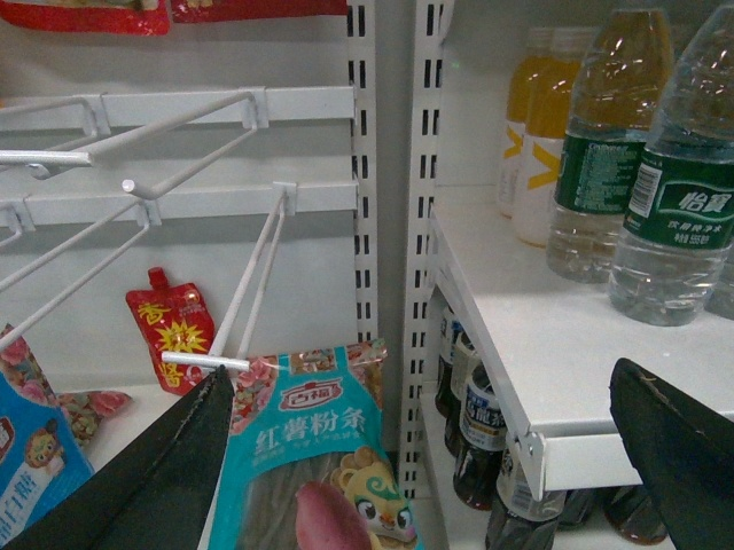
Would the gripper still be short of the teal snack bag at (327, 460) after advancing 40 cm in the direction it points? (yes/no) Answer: No
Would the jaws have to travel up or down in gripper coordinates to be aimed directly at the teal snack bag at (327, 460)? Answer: Down
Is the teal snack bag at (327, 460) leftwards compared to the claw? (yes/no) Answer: Yes
